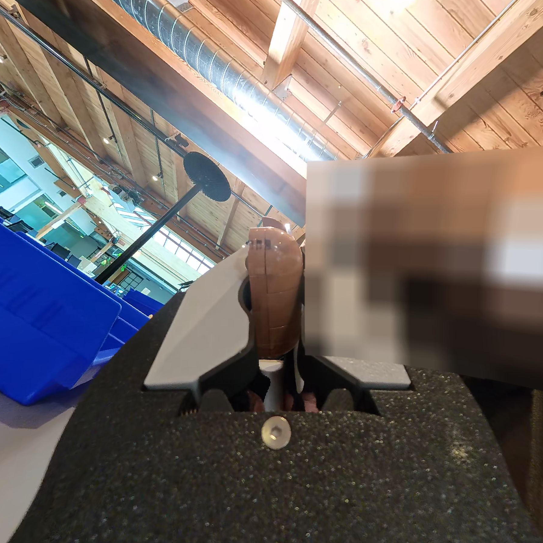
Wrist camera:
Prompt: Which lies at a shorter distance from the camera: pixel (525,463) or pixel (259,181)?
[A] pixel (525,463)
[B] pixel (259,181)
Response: A

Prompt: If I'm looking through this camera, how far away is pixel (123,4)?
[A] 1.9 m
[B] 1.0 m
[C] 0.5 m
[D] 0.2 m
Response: A

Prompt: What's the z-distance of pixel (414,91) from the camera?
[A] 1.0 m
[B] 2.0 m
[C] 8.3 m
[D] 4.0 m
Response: B

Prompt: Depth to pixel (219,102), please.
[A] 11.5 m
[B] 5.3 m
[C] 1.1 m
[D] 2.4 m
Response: D

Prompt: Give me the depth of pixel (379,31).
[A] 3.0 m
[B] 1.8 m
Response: B

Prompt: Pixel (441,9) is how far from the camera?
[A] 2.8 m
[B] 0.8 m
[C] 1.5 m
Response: C

